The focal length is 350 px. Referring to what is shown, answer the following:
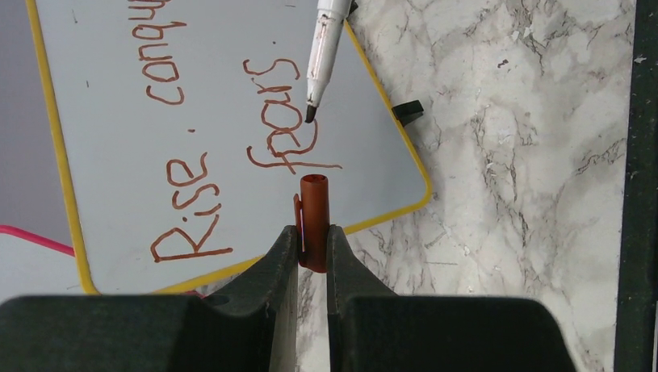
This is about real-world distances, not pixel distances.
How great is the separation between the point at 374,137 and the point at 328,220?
0.197 m

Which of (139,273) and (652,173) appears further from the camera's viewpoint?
(652,173)

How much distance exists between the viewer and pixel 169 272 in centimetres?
23.0

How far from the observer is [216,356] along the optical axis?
0.130 ft

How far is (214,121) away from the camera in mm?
284

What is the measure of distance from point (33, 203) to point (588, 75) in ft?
2.290

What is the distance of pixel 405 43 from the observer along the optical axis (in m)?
0.369

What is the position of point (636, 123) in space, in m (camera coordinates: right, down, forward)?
(0.236, -0.048, 0.264)

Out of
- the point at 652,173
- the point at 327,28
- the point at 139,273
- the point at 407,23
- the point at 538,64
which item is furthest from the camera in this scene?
the point at 407,23

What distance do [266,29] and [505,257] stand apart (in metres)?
0.308

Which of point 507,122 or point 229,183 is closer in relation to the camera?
point 229,183

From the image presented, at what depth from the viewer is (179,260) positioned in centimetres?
23.4

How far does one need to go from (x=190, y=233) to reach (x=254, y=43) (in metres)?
0.190

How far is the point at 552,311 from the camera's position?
28.7 cm

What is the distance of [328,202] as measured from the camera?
138 mm

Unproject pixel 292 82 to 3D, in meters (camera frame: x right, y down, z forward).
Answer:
(-0.033, -0.095, 0.323)

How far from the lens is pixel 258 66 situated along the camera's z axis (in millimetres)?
320

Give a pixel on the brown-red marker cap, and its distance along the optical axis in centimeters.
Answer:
(312, 222), 13.6 centimeters
